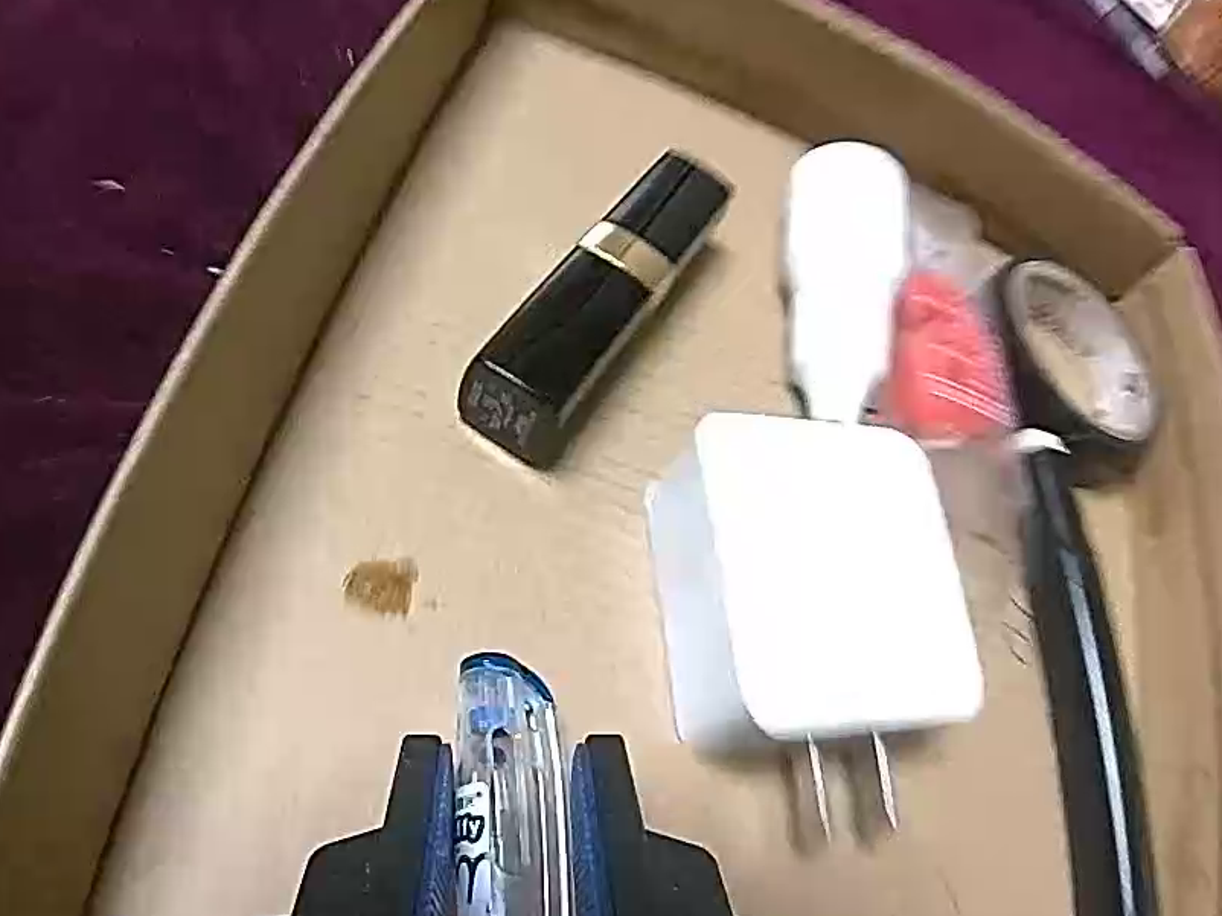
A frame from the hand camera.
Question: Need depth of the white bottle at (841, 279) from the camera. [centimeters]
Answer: I'd say 16.8 centimeters.

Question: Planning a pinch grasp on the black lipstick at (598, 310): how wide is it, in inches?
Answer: About 0.7 inches.

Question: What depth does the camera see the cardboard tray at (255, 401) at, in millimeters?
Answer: Roughly 137 millimeters.

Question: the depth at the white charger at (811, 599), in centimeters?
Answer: Approximately 13.1 centimeters.

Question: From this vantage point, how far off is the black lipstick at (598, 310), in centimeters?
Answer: 15.1 centimeters, roughly.

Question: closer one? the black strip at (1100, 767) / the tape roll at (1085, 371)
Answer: The black strip is in front.

